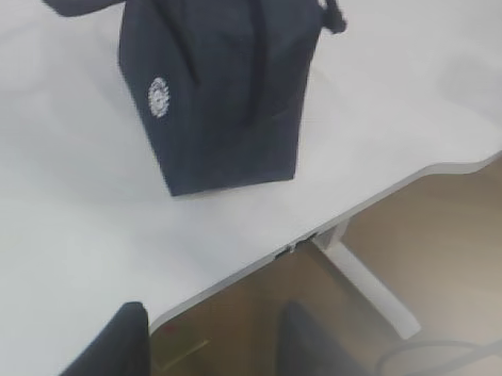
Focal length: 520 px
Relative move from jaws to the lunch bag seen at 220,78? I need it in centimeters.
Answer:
right 0.8, up 2.1, forward 26.8
